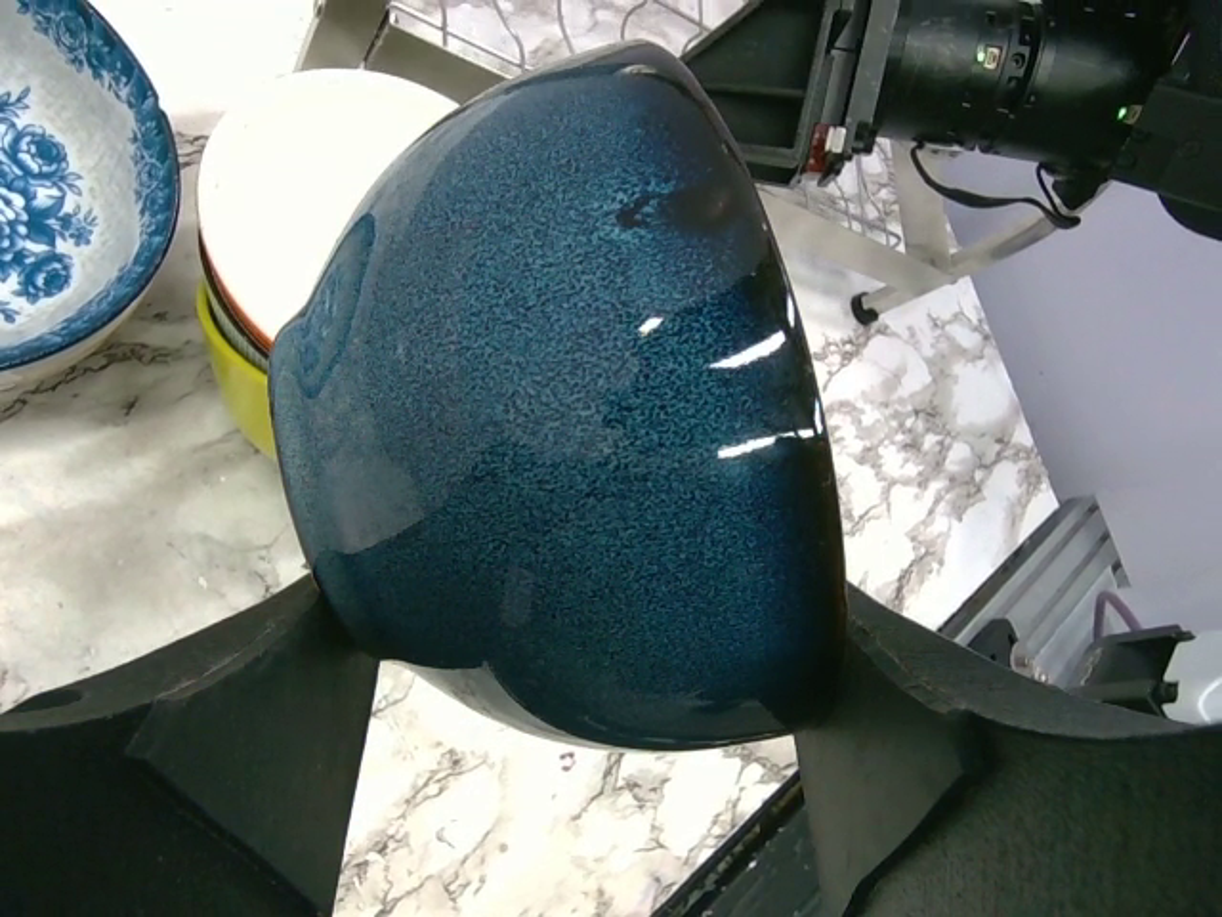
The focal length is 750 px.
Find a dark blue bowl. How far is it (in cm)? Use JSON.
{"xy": [573, 383], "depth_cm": 8.5}
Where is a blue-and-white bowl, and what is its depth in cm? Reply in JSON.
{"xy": [58, 172], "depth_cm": 22.6}
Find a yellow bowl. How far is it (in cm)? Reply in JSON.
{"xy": [230, 375], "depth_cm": 22.8}
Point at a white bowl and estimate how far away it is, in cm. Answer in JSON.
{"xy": [287, 182], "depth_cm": 23.8}
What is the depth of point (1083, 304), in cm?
62.1
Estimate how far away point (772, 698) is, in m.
0.095
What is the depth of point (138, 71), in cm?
20.4
